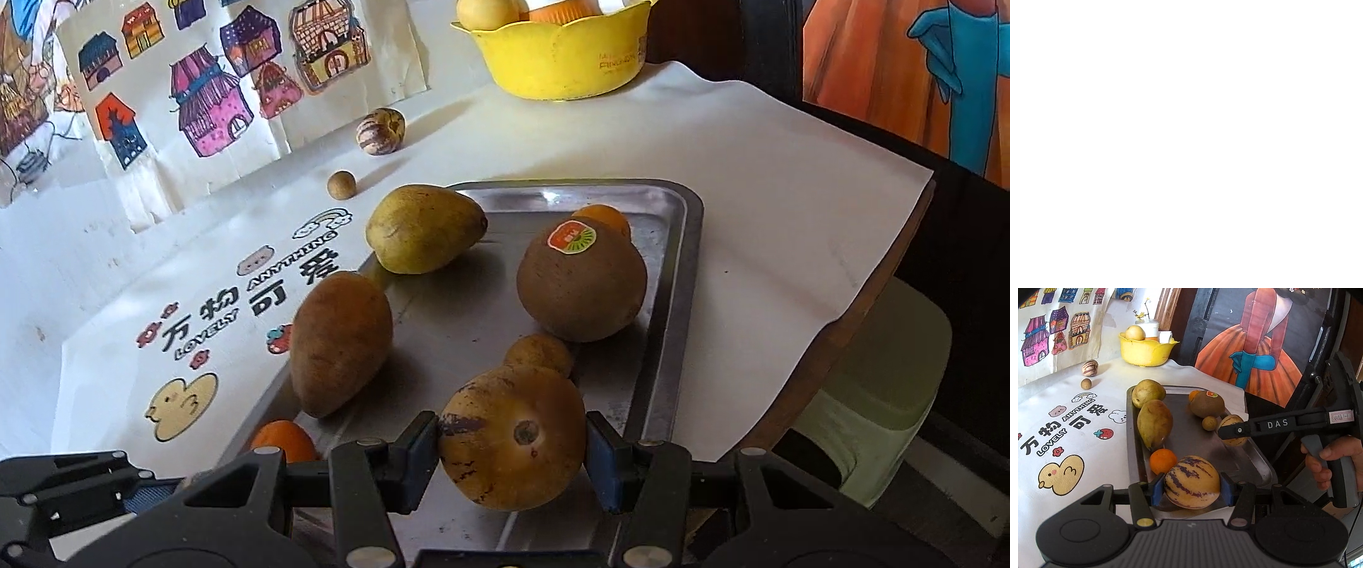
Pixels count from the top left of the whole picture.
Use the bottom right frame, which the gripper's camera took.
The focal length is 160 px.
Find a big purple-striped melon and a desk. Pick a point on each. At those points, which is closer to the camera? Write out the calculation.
Big purple-striped melon: pixel (1192, 481), depth ≈ 12.0 cm
Desk: pixel (1082, 421), depth ≈ 21.8 cm
Compare the depths: 12.0 < 21.8
Answer: big purple-striped melon
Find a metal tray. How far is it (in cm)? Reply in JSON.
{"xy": [1259, 466], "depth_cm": 23.4}
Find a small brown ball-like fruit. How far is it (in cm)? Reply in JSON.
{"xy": [1086, 384], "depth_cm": 28.2}
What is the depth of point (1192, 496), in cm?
11.8
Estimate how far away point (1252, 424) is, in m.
0.153
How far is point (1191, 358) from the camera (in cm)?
77.5
